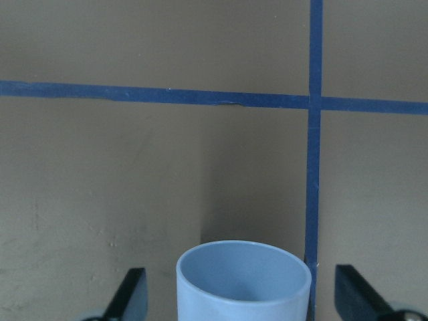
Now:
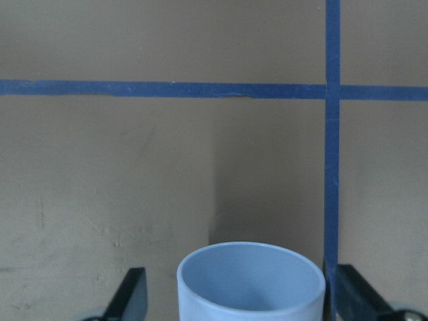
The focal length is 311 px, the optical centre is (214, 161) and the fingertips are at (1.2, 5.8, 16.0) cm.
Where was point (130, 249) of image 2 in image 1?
[125, 249]
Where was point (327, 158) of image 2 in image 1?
[309, 163]
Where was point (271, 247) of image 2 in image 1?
[261, 245]
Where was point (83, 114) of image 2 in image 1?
[80, 117]
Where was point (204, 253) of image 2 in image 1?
[199, 251]
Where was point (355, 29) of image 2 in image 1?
[335, 45]
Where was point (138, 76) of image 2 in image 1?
[135, 82]
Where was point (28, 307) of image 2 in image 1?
[20, 308]
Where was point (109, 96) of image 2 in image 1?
[107, 100]
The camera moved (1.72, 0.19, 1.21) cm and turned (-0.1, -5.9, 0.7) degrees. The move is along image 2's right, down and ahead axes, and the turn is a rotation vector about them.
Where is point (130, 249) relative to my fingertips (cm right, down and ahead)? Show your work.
In image 1: (125, 249)
Lens distortion: small
With the camera's turn undone = (125, 249) rotated by (0.1, 5.9, -0.7) degrees = (160, 247)
Disparity in x = 160 - 130 = 30 px
Pixels from centre = 160 - 214 = -54 px
Depth = (focal length * move right - pixels from centre * move ahead) / disparity = (311 * 1.72 - (-54) * 1.21) / 30 = (534.92 - (-65.34)) / 30 = 600.26 / 30 = 20.0 cm
Right of the camera = (x - centre x) * depth / focal length = (130 - 214) * 20.0 / 311 = -5.4 cm
Down from the camera = (y - centre y) * depth / focal length = (249 - 161) * 20.0 / 311 = 5.7 cm
From the fingertips = (right, down, depth) - fingertips = (-5.4, 5.7, 20.0) - (1.2, 5.8, 16.0) = (-6.6, -0.1, 4.0) cm
Is that point where the fingertips would close? no
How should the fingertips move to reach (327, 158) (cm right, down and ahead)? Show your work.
In image 1: (309, 163)
Lens distortion: small
With the camera's turn undone = (309, 163) rotated by (0.1, 5.9, -0.7) degrees = (345, 161)
Disparity in x = 345 - 327 = 18 px
Pixels from centre = 345 - 214 = 131 px
Depth = (focal length * move right - pixels from centre * move ahead) / disparity = (311 * 1.72 - 131 * 1.21) / 18 = (534.92 - 158.51) / 18 = 376.41 / 18 = 20.9 cm
Right of the camera = (x - centre x) * depth / focal length = (327 - 214) * 20.9 / 311 = 7.6 cm
Down from the camera = (y - centre y) * depth / focal length = (158 - 161) * 20.9 / 311 = -0.2 cm
From the fingertips = (right, down, depth) - fingertips = (7.6, -0.2, 20.9) - (1.2, 5.8, 16.0) = (6.4, -6.0, 4.9) cm
Is that point where the fingertips would close? no
